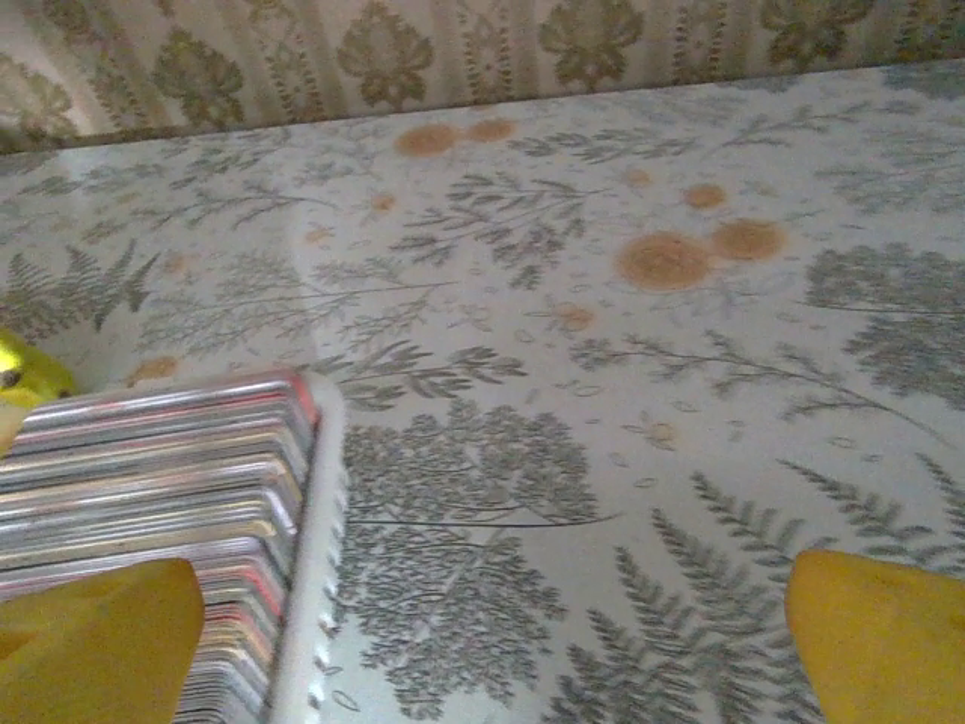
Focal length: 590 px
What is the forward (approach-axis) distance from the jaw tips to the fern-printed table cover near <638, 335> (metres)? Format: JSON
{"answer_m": 0.152}

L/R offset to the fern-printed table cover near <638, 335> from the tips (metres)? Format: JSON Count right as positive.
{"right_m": 0.062}

